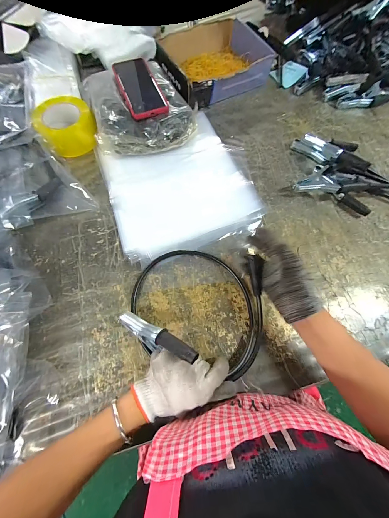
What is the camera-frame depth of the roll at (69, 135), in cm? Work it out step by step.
Edges: (32, 125), (96, 125)
True span across the line of sight ≈ 14.2 cm
Span in the image = 96 − 32 = 64 px
Focal length ≈ 210 px
Distance from the camera = focal length × true span ÷ span in the image = 210 × 14.2 ÷ 64 = 46.6 cm
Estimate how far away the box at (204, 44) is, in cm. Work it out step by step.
Edges: (170, 81), (268, 45)
True span across the line of sight ≈ 27.5 cm
Span in the image = √((268 − 170)² + (81 − 45)²) = 104 px
Distance from the camera = focal length × true span ÷ span in the image = 210 × 27.5 ÷ 104 = 55.5 cm
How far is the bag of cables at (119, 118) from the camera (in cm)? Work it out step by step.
Edges: (97, 133), (194, 111)
True span across the line of sight ≈ 22.9 cm
Span in the image = √((194 − 97)² + (133 − 111)²) = 99 px
Distance from the camera = focal length × true span ÷ span in the image = 210 × 22.9 ÷ 99 = 48.6 cm
